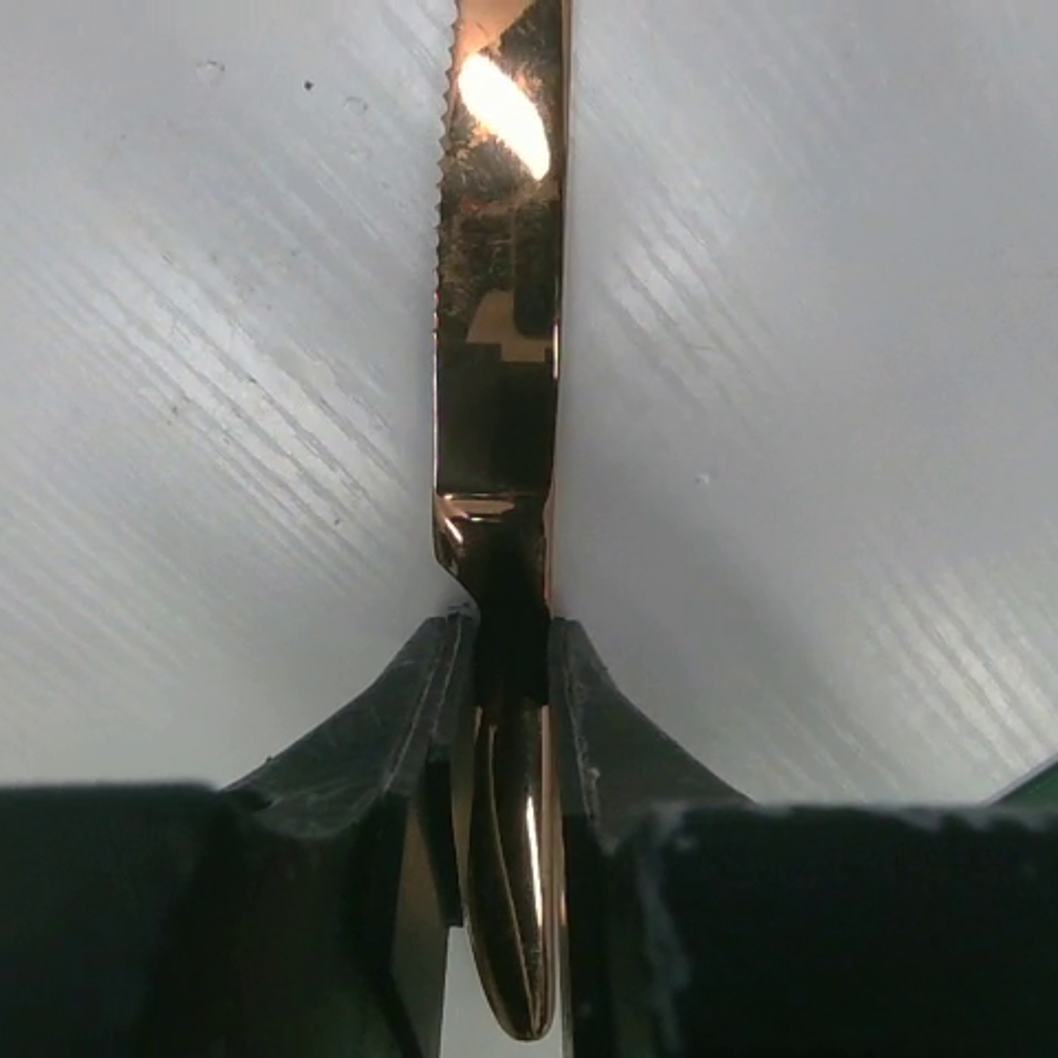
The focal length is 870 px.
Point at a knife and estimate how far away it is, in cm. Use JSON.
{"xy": [505, 100], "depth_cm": 11.6}
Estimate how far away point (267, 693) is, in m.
0.148
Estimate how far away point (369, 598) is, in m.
0.143
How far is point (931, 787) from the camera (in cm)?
15.7
